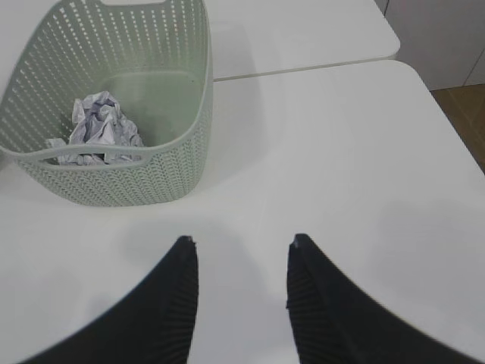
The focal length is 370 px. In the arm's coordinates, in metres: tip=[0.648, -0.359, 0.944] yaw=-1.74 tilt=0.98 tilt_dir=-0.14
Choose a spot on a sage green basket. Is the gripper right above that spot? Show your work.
Sage green basket: pixel (151, 175)
Spot straight below the gripper: (247, 328)
Gap right in the picture ≈ -0.067 m
Gap up in the picture ≈ 0.097 m
Picture right, in the arm's axes = (cos(yaw), sin(yaw)) = (cos(-1.74), sin(-1.74)) = (-0.168, -0.986)
Picture up, in the arm's axes = (-sin(yaw), cos(yaw)) = (0.986, -0.168)
Move = gap right × picture right + gap up × picture up = -0.067 × (-0.168, -0.986) + 0.097 × (0.986, -0.168) = (0.107, 0.050) m
Target = tip + move = (0.648, -0.359) + (0.107, 0.050) = (0.755, -0.309) m
Length of the move = √(0.107² + 0.050²) = 0.118 m
Lined up (within 0.02 m)? 0.118 ≥ 0.02, so no
